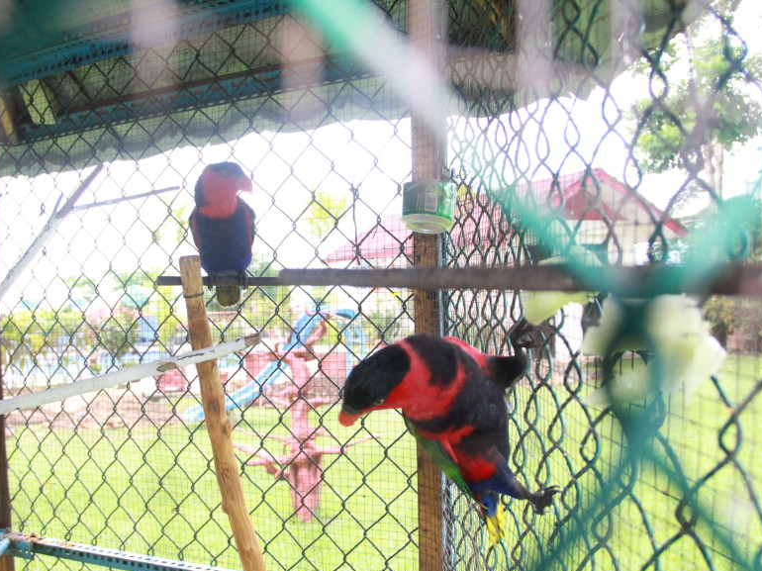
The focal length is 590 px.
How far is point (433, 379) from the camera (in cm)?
62.3
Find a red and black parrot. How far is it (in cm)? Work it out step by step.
Position in the image: (449, 413)
Opposite edges: (384, 347), (544, 508)
Size in the image = sqrt((544 - 384)^2 + (508 - 347)^2) = 227 px
Physical size: about 24.3 cm
Distance = focal length * physical size / size in the image = 590 * 24.3 / 227 = 63.2 cm
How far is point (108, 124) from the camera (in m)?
1.649
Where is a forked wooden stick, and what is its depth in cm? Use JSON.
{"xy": [229, 502], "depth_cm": 92.3}
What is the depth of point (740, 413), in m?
0.458
